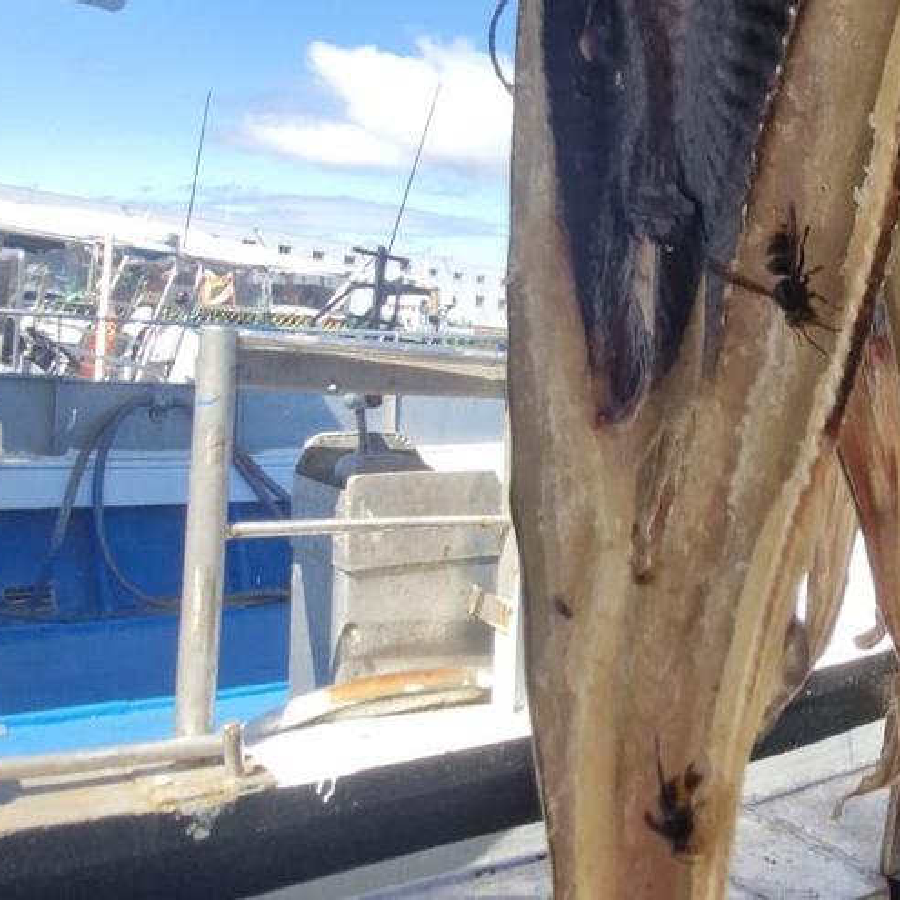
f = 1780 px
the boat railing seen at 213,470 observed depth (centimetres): 208
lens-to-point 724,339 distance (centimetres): 105
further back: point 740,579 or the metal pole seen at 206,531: metal pole seen at 206,531
